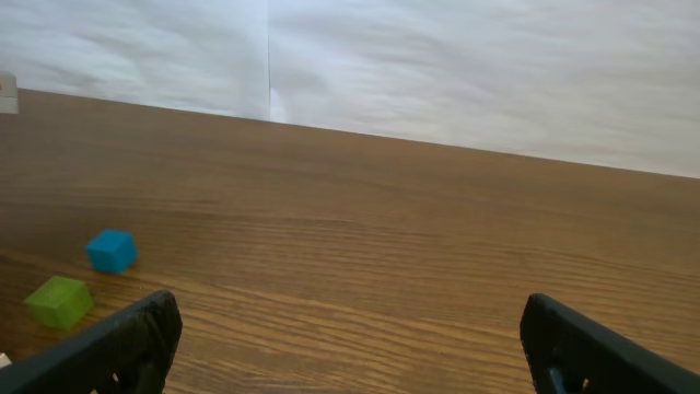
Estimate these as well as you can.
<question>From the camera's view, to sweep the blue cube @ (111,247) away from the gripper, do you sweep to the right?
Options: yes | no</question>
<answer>no</answer>
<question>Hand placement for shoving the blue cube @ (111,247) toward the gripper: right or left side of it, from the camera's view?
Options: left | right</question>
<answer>left</answer>
